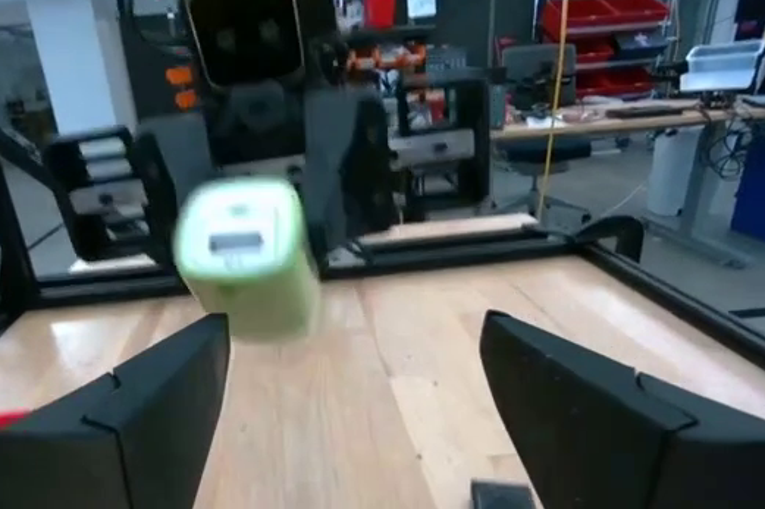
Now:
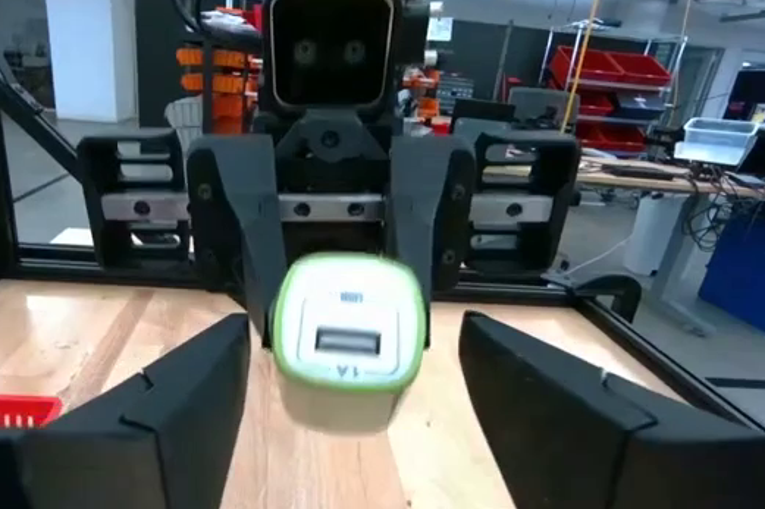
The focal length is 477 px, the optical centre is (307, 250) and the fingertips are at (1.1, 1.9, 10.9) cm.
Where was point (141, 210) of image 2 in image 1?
[105, 201]
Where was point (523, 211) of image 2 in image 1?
[448, 149]
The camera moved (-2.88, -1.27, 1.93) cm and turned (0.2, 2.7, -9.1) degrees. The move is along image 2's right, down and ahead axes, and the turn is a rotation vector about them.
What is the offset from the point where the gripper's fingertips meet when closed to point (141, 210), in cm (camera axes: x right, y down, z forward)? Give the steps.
Same point in image 1: (105, 201)
Lens distortion: small
Corrected for the turn = (105, 201) rotated by (-0.2, -2.7, 9.1) degrees = (89, 168)
Parallax in x = 89 - 141 = -52 px
Pixels from centre = 89 - 307 = -218 px
Depth = (focal length · move right - pixels from centre · move ahead) / parallax = (477 · (-2.88) - (-218) · 1.93) / (-52) = (-1373.76 - (-420.74)) / (-52) = -953.02 / (-52) = 18.3 cm
Right of the camera = (x - centre x) · depth / focal length = (141 - 307) · 18.3 / 477 = -6.4 cm
Down from the camera = (y - centre y) · depth / focal length = (210 - 250) · 18.3 / 477 = -1.5 cm
From the fingertips = (right, down, depth) - fingertips = (-6.4, -1.5, 18.3) - (1.1, 1.9, 10.9) = (-7.5, -3.4, 7.4) cm
Between the fingers? no
